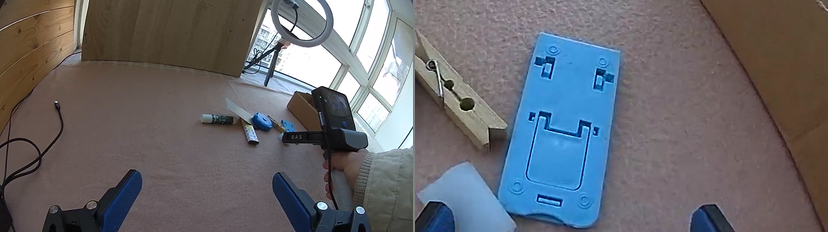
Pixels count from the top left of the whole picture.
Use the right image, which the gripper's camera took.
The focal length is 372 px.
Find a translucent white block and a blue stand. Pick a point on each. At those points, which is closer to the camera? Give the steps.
Translucent white block: at (472, 206), depth ~ 11.8 cm
Blue stand: at (562, 126), depth ~ 14.2 cm
Depths: 11.8 < 14.2
Closer to the camera: translucent white block
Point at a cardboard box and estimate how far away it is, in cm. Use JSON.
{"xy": [760, 6], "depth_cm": 15.4}
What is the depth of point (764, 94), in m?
0.169
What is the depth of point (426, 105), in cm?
14.1
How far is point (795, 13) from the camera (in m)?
0.135
